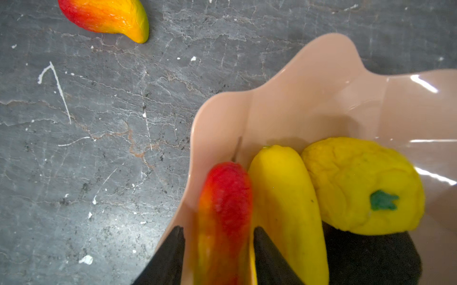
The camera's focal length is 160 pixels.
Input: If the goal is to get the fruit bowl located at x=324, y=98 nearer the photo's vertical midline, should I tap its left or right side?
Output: right
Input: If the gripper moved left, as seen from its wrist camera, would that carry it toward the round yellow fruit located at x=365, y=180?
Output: no
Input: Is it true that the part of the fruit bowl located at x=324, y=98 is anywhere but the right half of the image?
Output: no
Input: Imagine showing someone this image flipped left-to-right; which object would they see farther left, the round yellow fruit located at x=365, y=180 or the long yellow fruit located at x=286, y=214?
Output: the round yellow fruit
